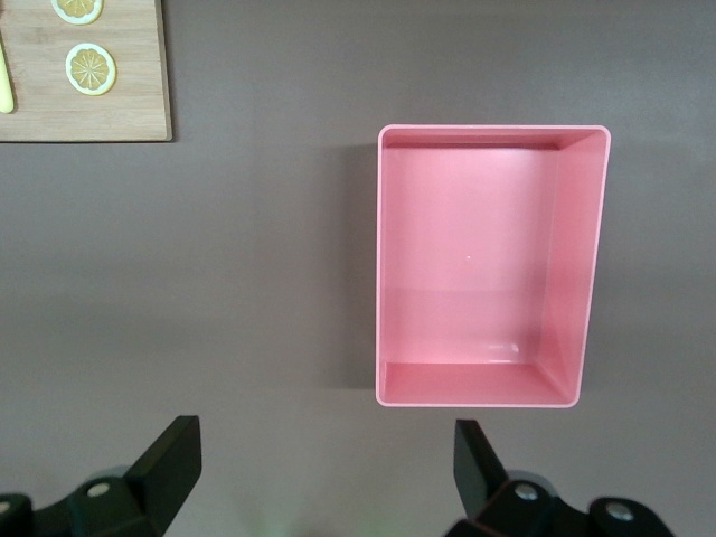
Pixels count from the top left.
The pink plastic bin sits 56.5cm from the camera.
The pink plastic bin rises 9.2cm from the table.
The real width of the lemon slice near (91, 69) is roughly 6.1cm.
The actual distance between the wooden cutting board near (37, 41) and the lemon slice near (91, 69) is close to 6.9cm.
